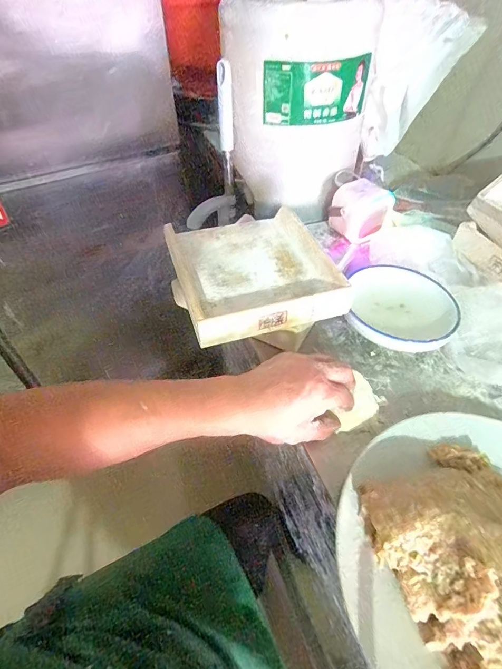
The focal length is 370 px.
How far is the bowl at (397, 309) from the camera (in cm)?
53.0
